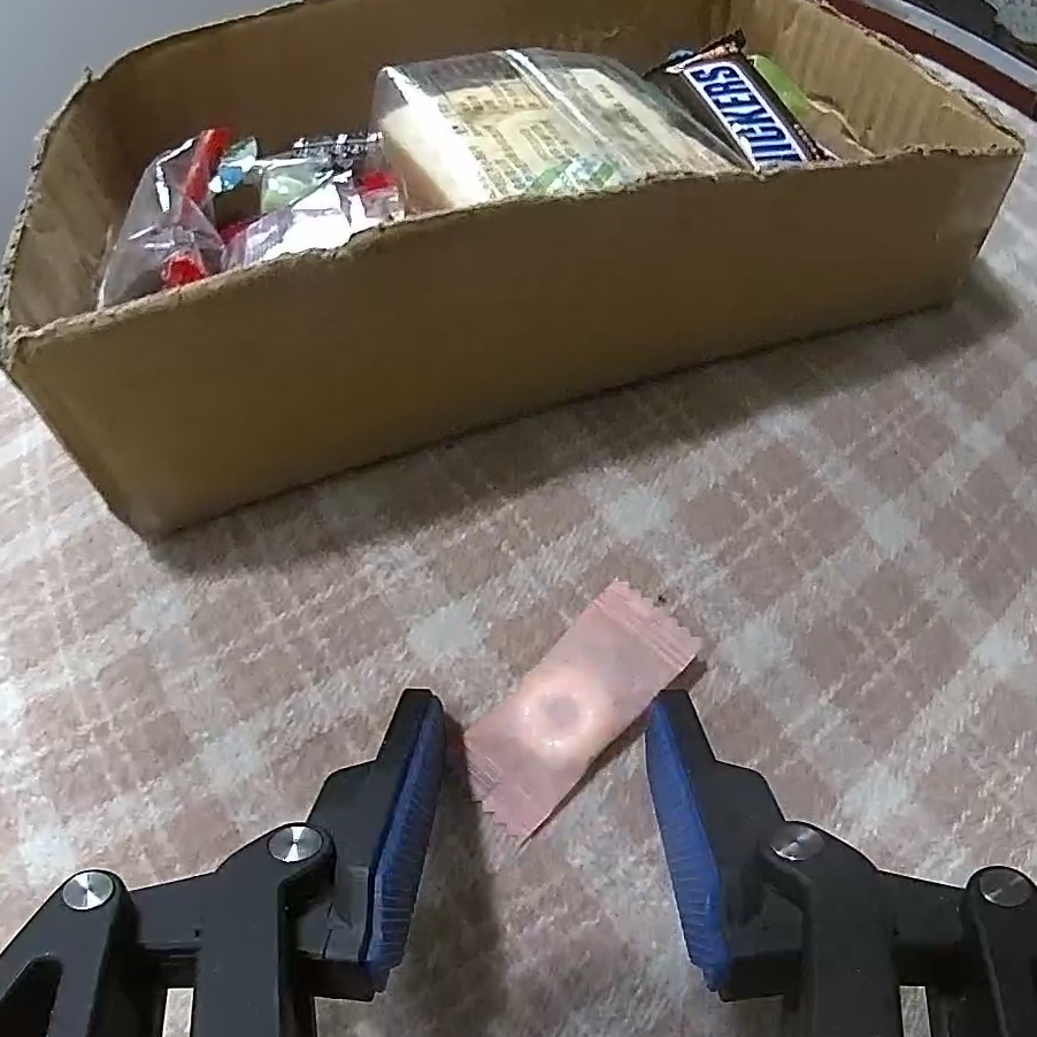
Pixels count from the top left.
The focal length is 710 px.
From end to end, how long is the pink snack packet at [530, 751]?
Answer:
5.0cm
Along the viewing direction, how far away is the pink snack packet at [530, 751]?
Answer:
12.4cm
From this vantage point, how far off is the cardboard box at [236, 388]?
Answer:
11.7cm
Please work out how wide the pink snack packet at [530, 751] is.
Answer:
2.0cm
